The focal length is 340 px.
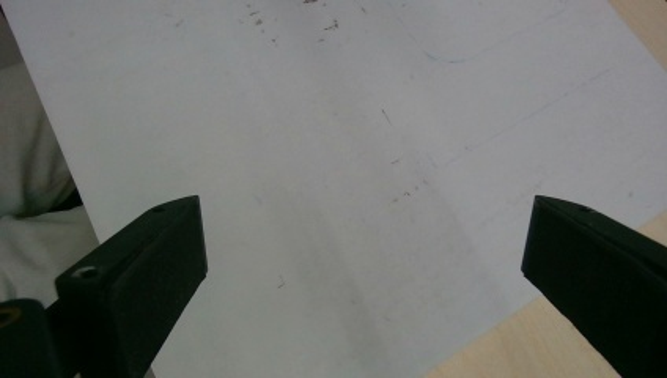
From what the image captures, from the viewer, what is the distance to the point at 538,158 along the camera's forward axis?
0.946ft

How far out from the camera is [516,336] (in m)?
0.262

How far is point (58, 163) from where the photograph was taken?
433 millimetres

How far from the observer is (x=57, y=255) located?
1.168 ft

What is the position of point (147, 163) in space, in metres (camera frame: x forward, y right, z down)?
(0.263, -0.143, -0.020)

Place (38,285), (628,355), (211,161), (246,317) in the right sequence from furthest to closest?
(38,285) > (211,161) > (246,317) > (628,355)

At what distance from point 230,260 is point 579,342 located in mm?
278

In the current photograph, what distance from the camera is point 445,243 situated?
265 millimetres

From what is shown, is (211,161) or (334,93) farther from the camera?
(334,93)

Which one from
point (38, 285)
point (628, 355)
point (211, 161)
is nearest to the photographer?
point (628, 355)

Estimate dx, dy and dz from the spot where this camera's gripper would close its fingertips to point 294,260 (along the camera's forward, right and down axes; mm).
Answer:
(141, -37, 47)

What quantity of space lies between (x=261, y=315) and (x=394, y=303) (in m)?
0.096

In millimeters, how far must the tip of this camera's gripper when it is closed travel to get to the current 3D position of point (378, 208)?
157

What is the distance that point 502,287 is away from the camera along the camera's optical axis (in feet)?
0.852

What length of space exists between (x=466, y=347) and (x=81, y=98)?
0.355 metres

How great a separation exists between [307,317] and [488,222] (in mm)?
158

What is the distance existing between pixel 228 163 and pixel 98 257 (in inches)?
8.23

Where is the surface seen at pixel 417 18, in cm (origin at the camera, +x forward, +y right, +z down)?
(31.4, 7.8, -15.7)

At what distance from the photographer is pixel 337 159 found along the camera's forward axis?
0.274m

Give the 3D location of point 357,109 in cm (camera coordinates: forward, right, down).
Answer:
(28.6, 2.1, -6.6)

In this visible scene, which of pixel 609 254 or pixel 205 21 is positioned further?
pixel 205 21

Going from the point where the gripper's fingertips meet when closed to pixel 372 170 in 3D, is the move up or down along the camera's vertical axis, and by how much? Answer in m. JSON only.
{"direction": "up", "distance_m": 0.021}

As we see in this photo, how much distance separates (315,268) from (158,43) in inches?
9.03

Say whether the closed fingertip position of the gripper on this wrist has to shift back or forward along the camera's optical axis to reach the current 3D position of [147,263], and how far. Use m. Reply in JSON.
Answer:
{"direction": "back", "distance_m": 0.045}

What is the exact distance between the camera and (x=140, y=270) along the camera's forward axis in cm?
6.5

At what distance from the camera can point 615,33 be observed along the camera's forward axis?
32.7cm

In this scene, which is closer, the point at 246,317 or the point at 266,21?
the point at 246,317
